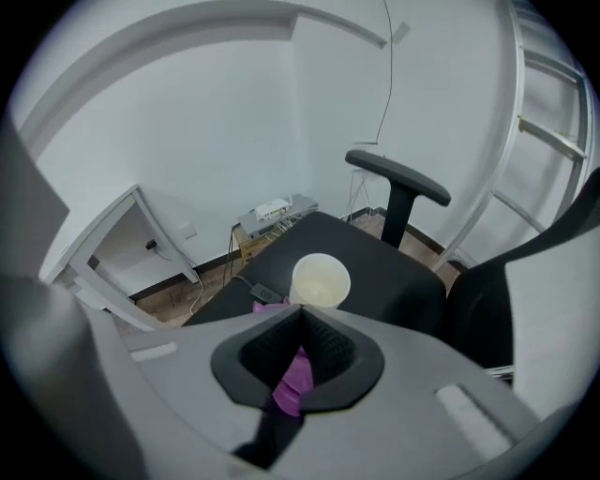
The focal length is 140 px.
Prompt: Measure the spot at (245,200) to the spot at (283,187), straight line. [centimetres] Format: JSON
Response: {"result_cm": 25.2}

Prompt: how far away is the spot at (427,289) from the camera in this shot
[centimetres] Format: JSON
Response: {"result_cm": 22.6}

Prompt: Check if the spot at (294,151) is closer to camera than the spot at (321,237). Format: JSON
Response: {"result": false}

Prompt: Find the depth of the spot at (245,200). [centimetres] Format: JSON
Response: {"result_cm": 79.2}

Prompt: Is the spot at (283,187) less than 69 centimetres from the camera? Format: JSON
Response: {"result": false}

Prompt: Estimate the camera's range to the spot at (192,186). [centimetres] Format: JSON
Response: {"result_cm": 60.5}

